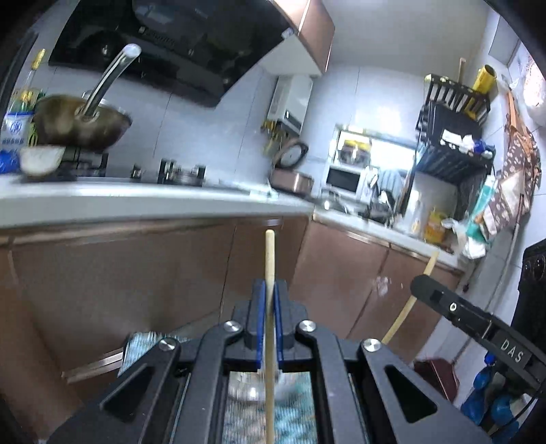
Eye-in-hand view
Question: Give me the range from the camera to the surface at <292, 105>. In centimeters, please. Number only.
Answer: 134

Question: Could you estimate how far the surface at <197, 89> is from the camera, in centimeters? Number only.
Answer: 78

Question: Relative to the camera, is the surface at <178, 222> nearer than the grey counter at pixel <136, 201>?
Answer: No.

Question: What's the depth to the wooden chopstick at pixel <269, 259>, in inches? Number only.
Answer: 6

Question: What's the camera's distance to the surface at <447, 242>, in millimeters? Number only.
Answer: 1041

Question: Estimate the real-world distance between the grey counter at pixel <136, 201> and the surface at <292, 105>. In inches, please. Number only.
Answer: 55

